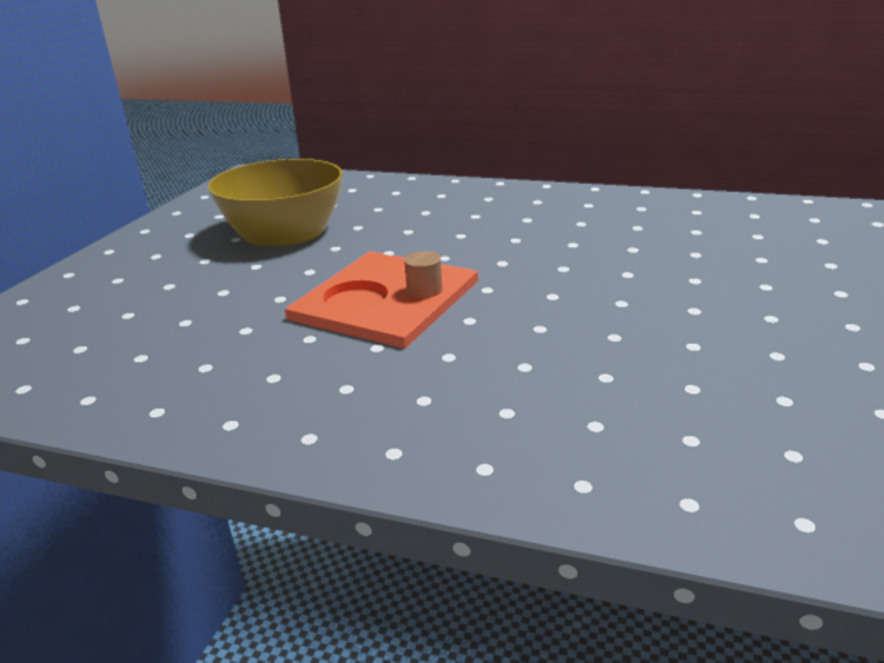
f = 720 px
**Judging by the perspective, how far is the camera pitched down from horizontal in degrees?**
30°

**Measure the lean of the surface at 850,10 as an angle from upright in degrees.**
0°

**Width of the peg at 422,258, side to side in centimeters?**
2.9 cm

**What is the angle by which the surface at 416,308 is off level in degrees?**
0°

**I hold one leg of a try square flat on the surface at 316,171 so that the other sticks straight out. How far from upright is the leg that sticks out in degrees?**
75°

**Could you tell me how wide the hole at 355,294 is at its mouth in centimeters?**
5.2 cm

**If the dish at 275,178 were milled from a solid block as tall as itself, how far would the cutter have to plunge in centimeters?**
5.2 cm

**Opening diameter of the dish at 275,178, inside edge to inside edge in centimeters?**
12.6 cm

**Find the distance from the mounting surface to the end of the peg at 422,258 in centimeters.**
2.8 cm

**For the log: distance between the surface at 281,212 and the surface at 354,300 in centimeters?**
13.5 cm

